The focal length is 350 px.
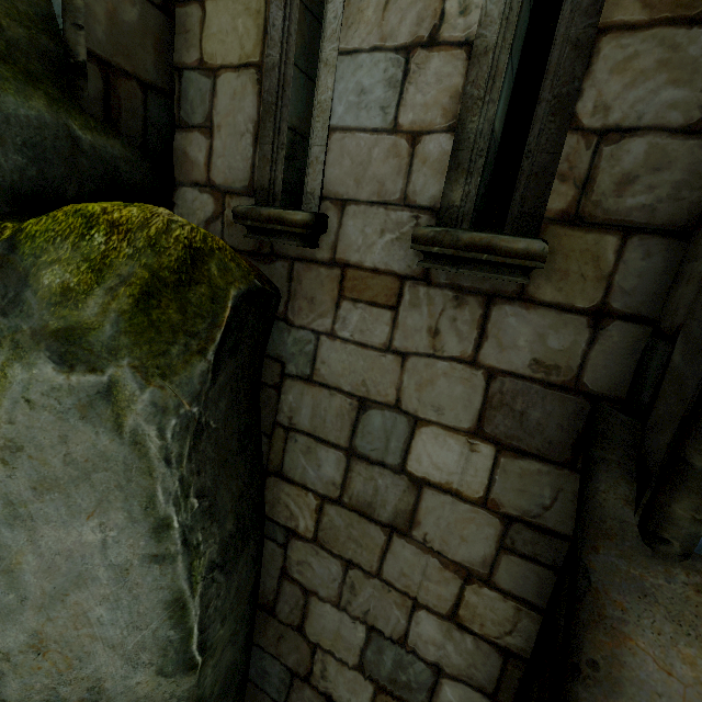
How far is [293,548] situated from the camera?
202 cm

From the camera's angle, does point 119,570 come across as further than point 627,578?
Yes

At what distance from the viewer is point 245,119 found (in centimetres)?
178

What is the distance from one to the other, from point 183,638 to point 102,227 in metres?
1.67

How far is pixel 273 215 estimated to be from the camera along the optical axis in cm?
167

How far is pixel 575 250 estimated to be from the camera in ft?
4.19

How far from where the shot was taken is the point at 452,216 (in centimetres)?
143

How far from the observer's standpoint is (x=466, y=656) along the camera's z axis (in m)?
1.64

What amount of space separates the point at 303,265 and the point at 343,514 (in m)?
1.31

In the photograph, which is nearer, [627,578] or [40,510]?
[627,578]

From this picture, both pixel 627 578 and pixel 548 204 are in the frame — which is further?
pixel 548 204

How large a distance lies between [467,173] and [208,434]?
59.2 inches

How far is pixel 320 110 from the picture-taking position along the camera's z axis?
1591mm

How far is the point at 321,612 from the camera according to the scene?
6.46ft

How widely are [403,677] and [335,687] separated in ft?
1.54

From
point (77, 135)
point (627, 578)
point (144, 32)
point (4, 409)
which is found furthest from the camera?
point (144, 32)

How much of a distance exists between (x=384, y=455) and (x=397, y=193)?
121 cm

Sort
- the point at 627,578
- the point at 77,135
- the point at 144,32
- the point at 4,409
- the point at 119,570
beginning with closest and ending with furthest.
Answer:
the point at 627,578, the point at 4,409, the point at 119,570, the point at 77,135, the point at 144,32

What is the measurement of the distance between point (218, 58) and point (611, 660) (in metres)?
2.71

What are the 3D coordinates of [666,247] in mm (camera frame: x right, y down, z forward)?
(1053, -346, 1172)

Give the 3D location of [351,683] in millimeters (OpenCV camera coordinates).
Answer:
(3, 1839, 1939)

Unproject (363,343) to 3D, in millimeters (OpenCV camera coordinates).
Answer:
(61, -35, 1701)

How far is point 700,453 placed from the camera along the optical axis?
0.84m
